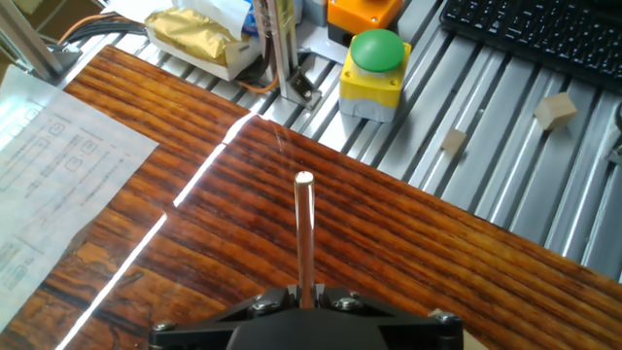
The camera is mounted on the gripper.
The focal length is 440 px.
1. Farther one, pixel x=586, y=81 or pixel x=71, y=321?
Pixel x=586, y=81.
2. Camera distance of pixel x=53, y=278? Use centimetres.
45.5 centimetres.
3. please estimate depth for pixel x=182, y=54
Use centimetres.
55.4 centimetres.
4. Looking at this photo, would you say pixel x=365, y=285 is nearer to the camera than pixel x=565, y=20? Return a boolean.
True
5. How far are pixel x=53, y=278 and pixel x=586, y=81 from each other? Use centimetres.
65.7 centimetres.
6. Range to pixel x=217, y=182? Use centimetres.
50.2 centimetres.
7. Measure the straight-line distance from pixel x=217, y=182 to pixel x=71, y=321. Use centimetres.
19.9 centimetres.
